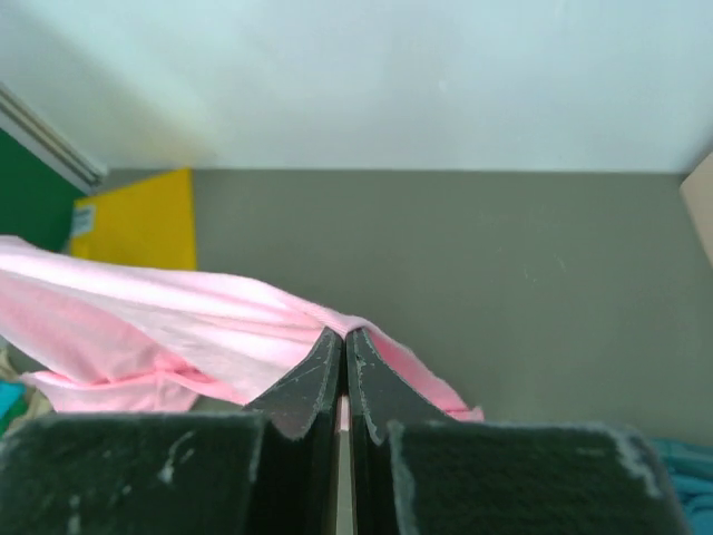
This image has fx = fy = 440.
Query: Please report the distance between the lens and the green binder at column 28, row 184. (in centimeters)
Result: Roughly 79.3 centimetres.
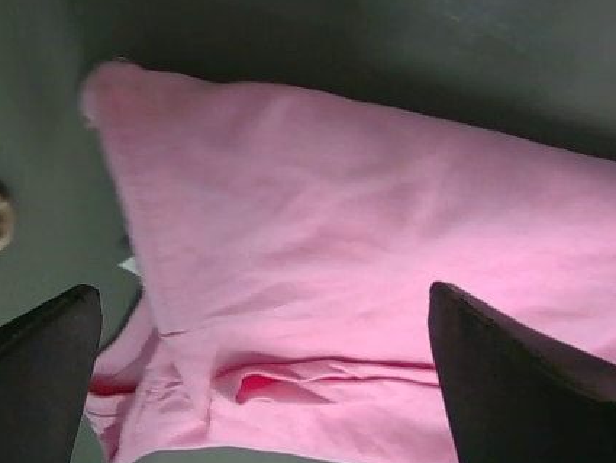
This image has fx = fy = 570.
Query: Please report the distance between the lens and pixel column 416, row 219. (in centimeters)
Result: Roughly 16.6 centimetres.
